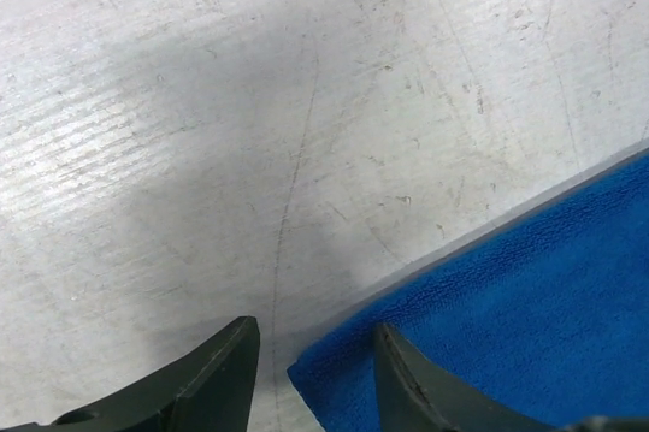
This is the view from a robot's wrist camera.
Horizontal alignment with the blue towel at (579, 314) requires moving which way, left or right? Tell me briefly.
To reach the blue towel at (579, 314), the hand has to go right.
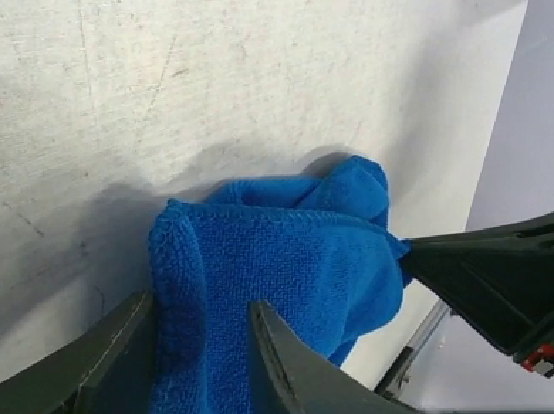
Horizontal alignment with the blue towel at (301, 244) requires moving which way, left or right? Tell me briefly.
To reach the blue towel at (301, 244), the hand has to go right.
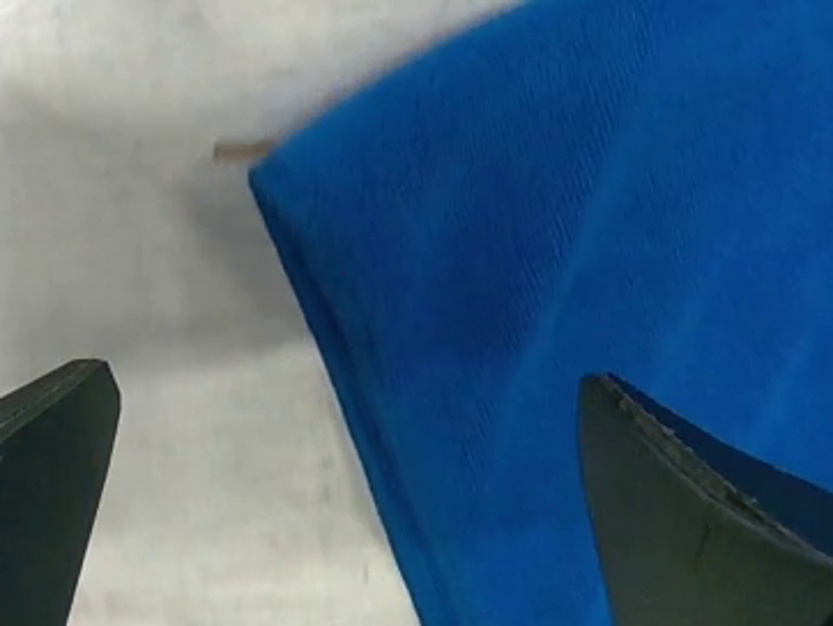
Horizontal alignment with the blue towel at (778, 173) requires moving which way, left or right? Tell me briefly.
To reach the blue towel at (778, 173), the hand has to go right.
